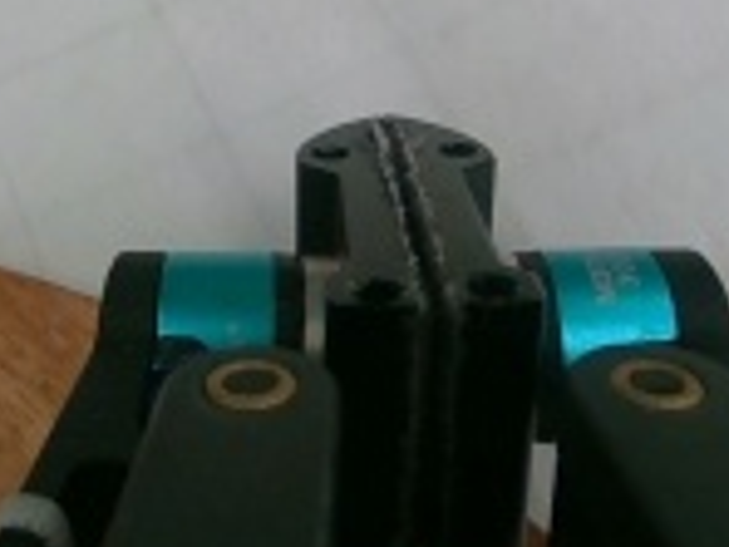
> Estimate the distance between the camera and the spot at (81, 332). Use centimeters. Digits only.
10.7
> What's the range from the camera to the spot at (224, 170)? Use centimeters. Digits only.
11.8
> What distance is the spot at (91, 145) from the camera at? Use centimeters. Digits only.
12.0
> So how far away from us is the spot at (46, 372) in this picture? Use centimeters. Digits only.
10.3
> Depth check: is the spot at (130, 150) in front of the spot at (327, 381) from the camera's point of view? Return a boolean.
False
